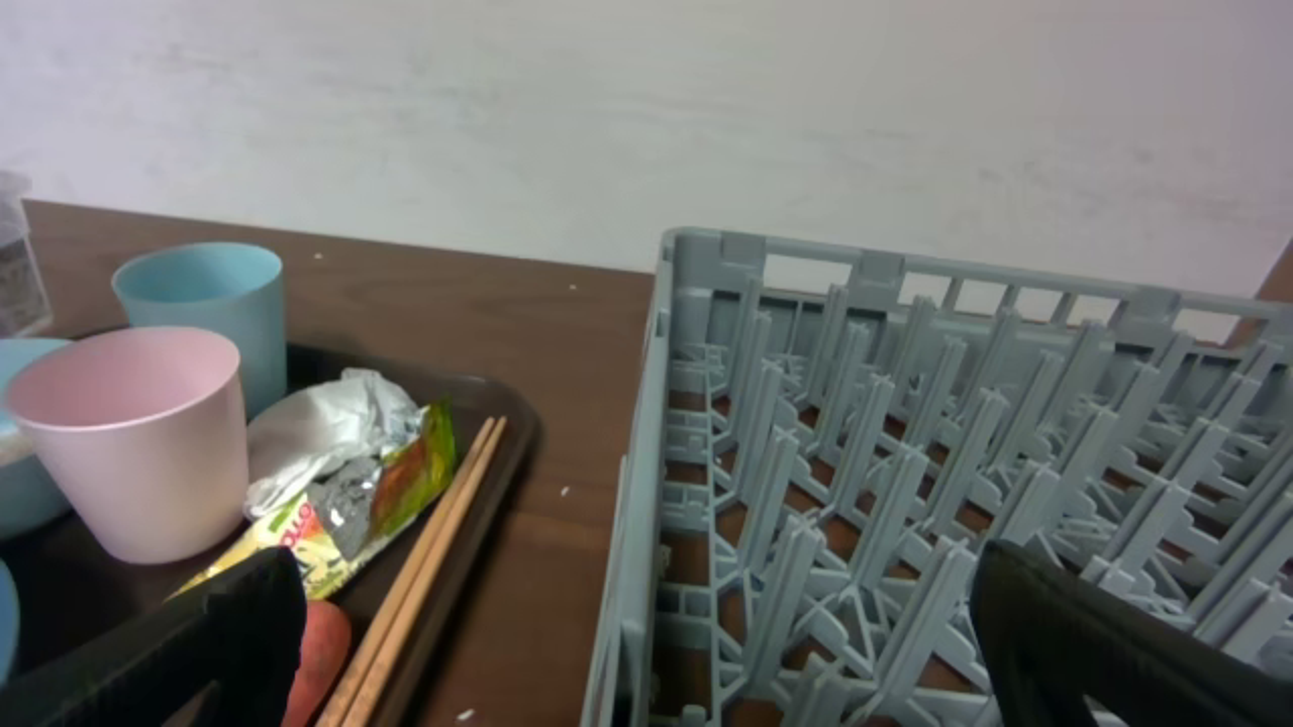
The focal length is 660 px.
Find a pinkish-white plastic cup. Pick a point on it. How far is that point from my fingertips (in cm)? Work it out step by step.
Where the fingertips would meet: at (639, 601), depth ≈ 9.5 cm
Pinkish-white plastic cup: at (128, 402), depth ≈ 28.9 cm
Ahead = object depth - fingertip depth = 28.9 - 9.5 = 19.4 cm
Right of the fingertips ≈ -22.8 cm
Down from the fingertips ≈ -1.6 cm
Distance = √(ahead² + right² + down²) = √(19.4² + (-22.8)² + (-1.6)²) = 30.0 cm
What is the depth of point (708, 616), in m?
0.276
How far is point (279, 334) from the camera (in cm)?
35.9
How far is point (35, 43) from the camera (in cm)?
54.5
